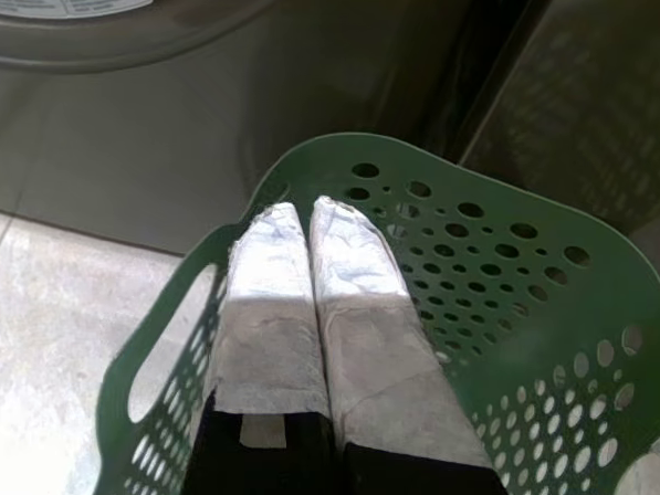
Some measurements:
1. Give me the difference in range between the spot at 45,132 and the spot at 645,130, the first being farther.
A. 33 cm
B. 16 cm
B
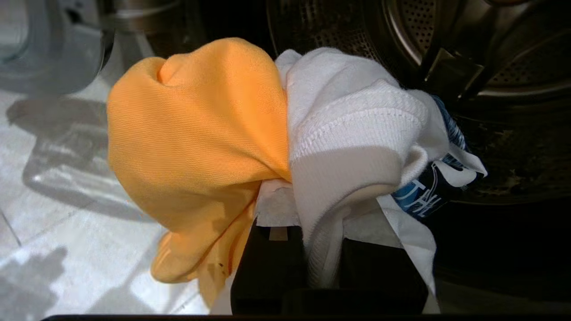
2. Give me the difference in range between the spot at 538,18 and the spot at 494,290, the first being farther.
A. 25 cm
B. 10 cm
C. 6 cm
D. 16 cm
A
